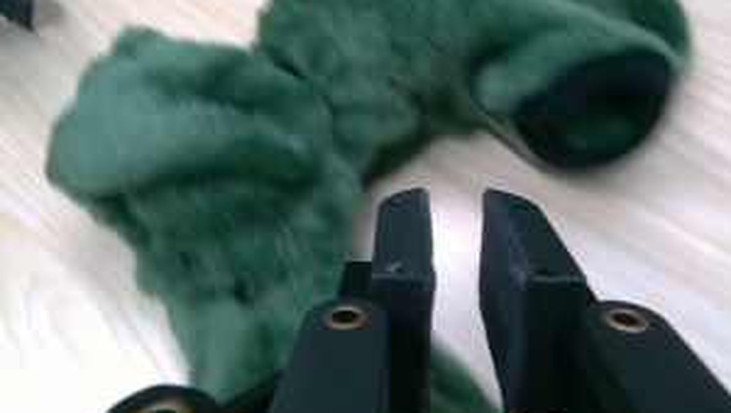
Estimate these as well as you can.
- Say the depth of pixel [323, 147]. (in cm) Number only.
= 16
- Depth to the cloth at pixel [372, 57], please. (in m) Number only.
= 0.17
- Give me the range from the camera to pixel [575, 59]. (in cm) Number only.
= 14
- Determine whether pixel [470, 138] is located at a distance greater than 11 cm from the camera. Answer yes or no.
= yes
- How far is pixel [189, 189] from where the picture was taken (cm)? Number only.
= 15
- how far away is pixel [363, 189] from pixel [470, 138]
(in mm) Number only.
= 44
